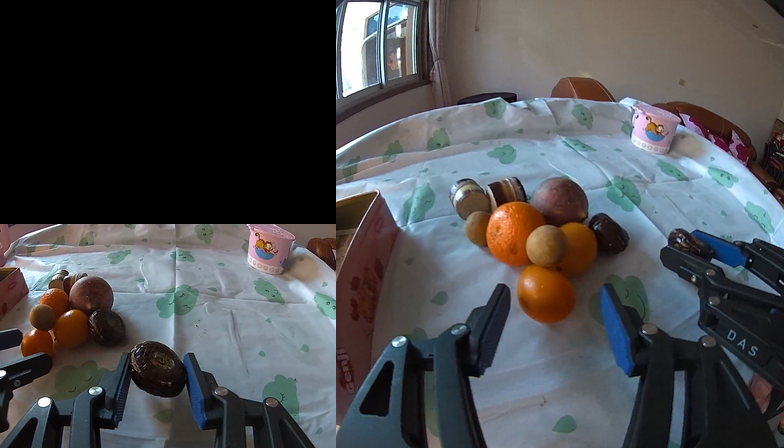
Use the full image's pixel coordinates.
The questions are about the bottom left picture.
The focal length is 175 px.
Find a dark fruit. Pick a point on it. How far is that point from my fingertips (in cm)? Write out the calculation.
Where the fingertips would meet: pixel (157, 360), depth ≈ 12.9 cm
Dark fruit: pixel (158, 368), depth ≈ 9.9 cm
Ahead = object depth − fingertip depth = 9.9 − 12.9 = -3.0 cm
Right of the fingertips ≈ 0.0 cm
Down from the fingertips ≈ -0.4 cm
Distance = √(ahead² + right² + down²) = √((-3.0)² + 0.0² + (-0.4)²) = 3.0 cm
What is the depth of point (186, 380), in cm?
10.1
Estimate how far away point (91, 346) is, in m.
0.16
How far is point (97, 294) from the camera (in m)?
0.17
